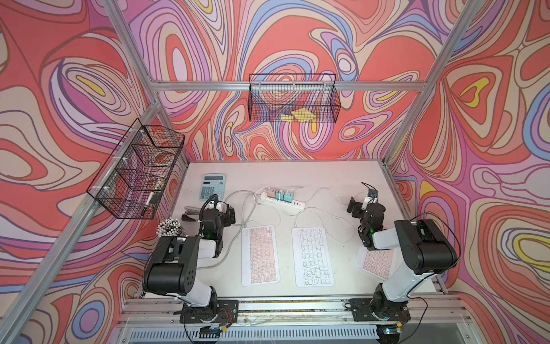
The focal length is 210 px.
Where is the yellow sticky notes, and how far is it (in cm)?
(303, 114), 92.6 cm
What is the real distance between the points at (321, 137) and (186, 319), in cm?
100.9
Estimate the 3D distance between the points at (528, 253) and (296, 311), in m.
0.693
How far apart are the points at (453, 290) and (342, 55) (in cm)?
101.7
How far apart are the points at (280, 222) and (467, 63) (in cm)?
92.8
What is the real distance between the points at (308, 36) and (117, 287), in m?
1.150
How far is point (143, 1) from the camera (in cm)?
70.9
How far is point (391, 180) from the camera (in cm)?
119.2
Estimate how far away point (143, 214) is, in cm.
70.4
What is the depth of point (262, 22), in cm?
76.6
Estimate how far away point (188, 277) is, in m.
0.465
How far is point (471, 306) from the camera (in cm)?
73.6
